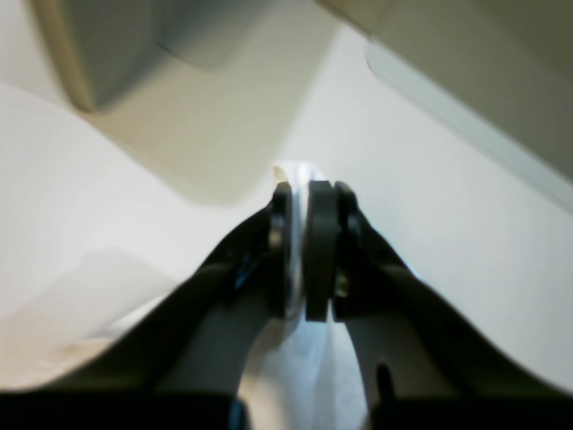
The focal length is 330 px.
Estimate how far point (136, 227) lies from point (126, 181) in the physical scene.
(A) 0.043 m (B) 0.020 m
(A)
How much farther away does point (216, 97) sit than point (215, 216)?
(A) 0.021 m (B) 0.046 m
(B)
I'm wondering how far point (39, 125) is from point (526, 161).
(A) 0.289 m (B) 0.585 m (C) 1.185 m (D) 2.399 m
(B)
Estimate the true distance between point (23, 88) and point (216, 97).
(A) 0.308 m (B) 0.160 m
(B)
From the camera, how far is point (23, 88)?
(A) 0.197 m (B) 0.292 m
(B)
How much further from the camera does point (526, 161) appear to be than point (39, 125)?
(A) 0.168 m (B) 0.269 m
(A)
